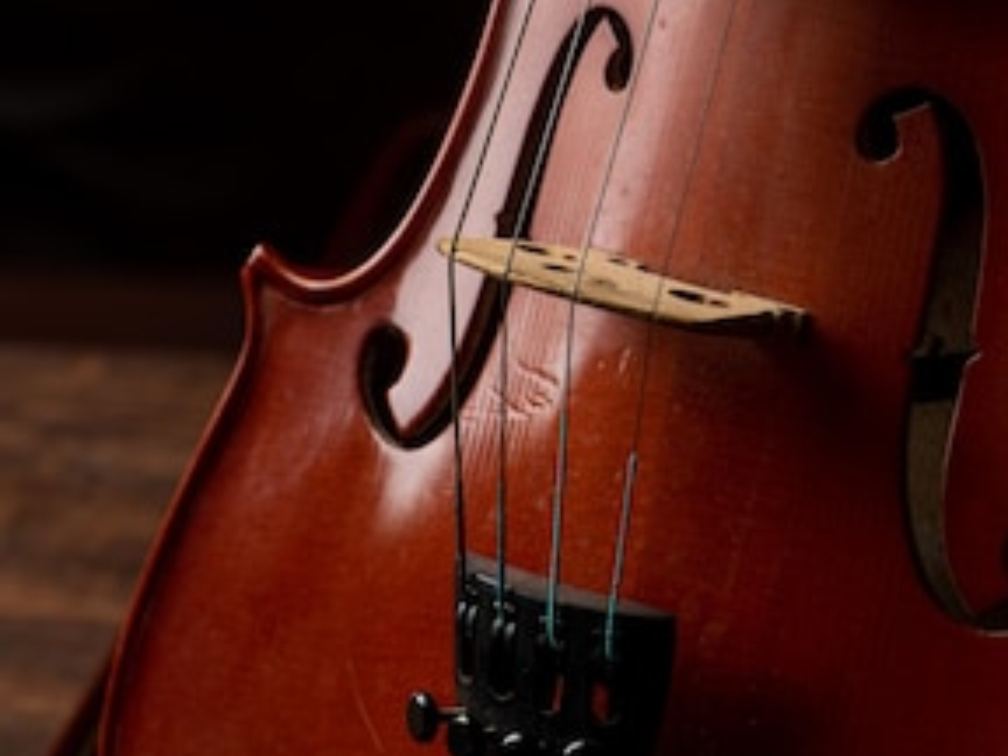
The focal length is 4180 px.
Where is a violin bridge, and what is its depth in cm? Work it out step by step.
Pixel: (624, 285)
Opposite edges: (439, 243), (799, 327)
Span in pixels = √((799 - 439)² + (327 - 243)²) = 370 px
Physical span ≈ 4.6 cm
Distance = focal length · physical span / span in pixels = 4180 · 4.6 / 370 = 52.0 cm
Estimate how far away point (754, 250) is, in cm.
52.2
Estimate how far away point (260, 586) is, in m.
0.545
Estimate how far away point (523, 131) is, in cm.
54.5
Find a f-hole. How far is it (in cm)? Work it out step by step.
Pixel: (950, 369)
Opposite edges: (915, 89), (992, 628)
Span in pixels = √((992 - 915)² + (628 - 89)²) = 544 px
Physical span ≈ 6.7 cm
Distance = focal length · physical span / span in pixels = 4180 · 6.7 / 544 = 51.5 cm
